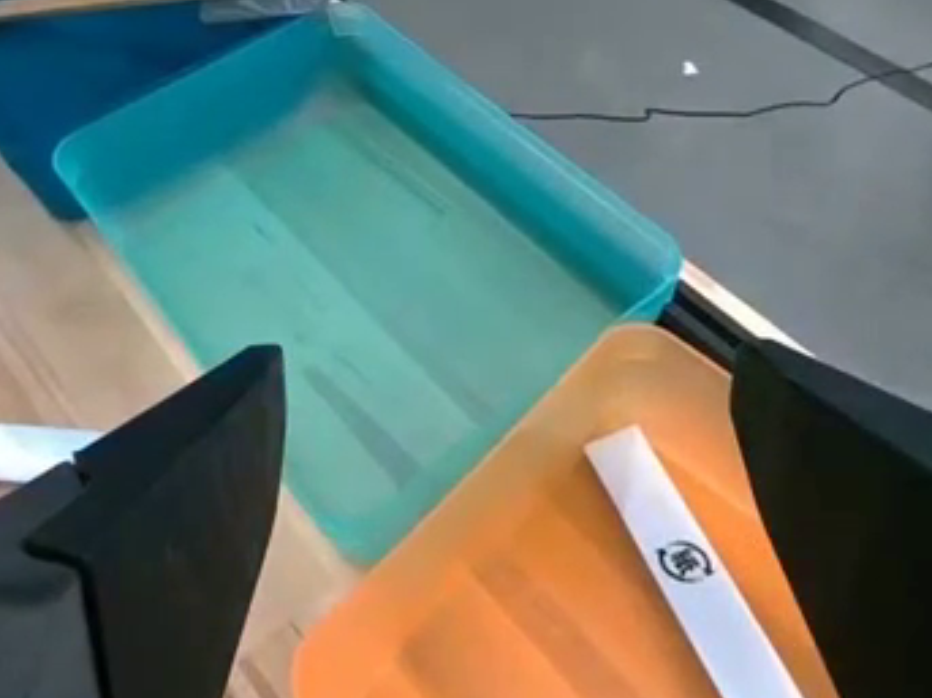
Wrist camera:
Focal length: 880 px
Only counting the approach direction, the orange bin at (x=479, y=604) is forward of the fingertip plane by 0.173 meters.
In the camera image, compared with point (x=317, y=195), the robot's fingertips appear lower.
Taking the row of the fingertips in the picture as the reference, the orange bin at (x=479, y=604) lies below it.
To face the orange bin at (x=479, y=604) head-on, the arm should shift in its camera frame down.
